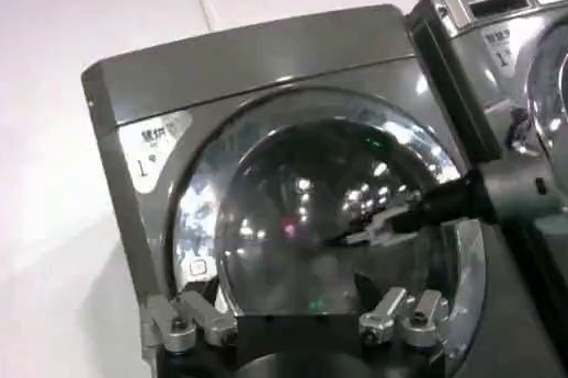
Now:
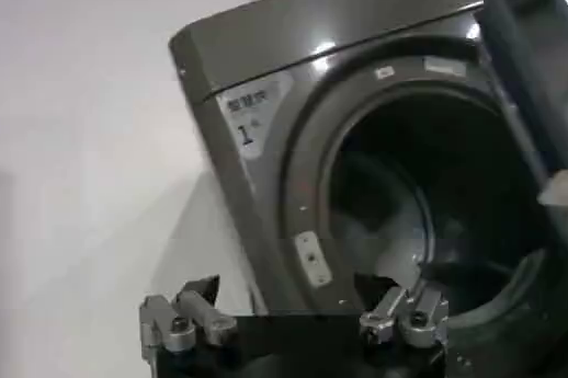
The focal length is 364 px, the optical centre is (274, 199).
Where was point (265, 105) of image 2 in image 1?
[164, 141]
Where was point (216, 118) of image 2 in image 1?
[117, 151]
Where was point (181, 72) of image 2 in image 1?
[89, 104]
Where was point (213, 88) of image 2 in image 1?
[118, 121]
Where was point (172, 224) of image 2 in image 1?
[110, 245]
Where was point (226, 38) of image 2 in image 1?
[134, 77]
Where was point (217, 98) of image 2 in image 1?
[120, 131]
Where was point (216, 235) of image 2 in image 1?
hidden
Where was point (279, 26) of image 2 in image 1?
[187, 69]
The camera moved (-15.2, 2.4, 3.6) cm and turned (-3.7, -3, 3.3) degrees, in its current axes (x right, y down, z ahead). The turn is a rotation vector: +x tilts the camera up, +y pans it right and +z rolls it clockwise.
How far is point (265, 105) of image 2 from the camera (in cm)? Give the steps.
Match in image 1: (164, 141)
Lens distortion: small
Corrected for the turn = (164, 141) rotated by (3.7, 3, -3.3) degrees = (180, 124)
Shift in x = 180 - 265 = -85 px
Pixels from centre = 180 - 274 = -94 px
Depth = (focal length * move right - pixels from centre * move ahead) / shift = (364 * (-15.2) - (-94) * 3.6) / (-85) = (-5532.8 - (-338.4)) / (-85) = -5194.4 / (-85) = 61.1 cm
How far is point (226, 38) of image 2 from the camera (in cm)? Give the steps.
Match in image 1: (134, 77)
Lens distortion: small
Corrected for the turn = (134, 77) rotated by (3.7, 3, -3.3) degrees = (145, 61)
Shift in x = 145 - 226 = -81 px
Pixels from centre = 145 - 274 = -129 px
Depth = (focal length * move right - pixels from centre * move ahead) / shift = (364 * (-15.2) - (-129) * 3.6) / (-81) = (-5532.8 - (-464.4)) / (-81) = -5068.4 / (-81) = 62.6 cm
